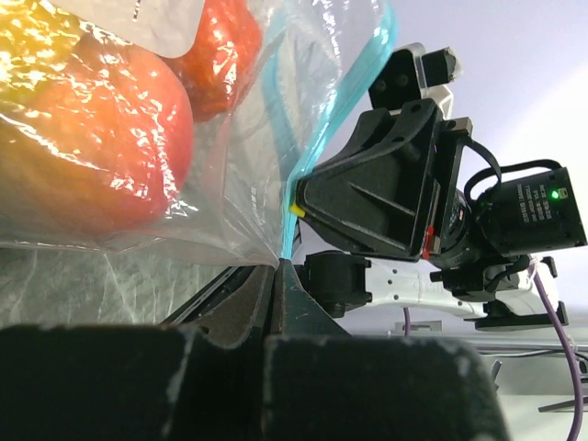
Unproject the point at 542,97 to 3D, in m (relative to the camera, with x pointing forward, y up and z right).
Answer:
(0.638, 0.225, 0.449)

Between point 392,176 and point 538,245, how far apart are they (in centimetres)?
11.9

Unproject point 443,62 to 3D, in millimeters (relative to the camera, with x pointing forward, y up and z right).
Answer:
(252, 113, 107)

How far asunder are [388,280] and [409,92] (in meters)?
0.287

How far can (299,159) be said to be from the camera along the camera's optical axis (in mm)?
167

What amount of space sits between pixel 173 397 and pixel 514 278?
37.4 centimetres

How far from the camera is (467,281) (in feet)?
1.022

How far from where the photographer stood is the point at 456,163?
8.83 inches

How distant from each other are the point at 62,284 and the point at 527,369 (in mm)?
923

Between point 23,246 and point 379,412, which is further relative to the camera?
point 23,246

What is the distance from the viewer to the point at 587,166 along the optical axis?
64.7 centimetres

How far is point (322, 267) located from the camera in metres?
0.481

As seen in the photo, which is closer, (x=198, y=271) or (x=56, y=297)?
(x=56, y=297)

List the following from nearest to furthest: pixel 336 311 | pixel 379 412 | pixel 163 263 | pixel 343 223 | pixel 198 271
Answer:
pixel 379 412 → pixel 343 223 → pixel 163 263 → pixel 198 271 → pixel 336 311

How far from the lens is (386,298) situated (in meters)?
0.475

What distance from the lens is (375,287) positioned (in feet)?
1.562

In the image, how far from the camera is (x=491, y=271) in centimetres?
30.5
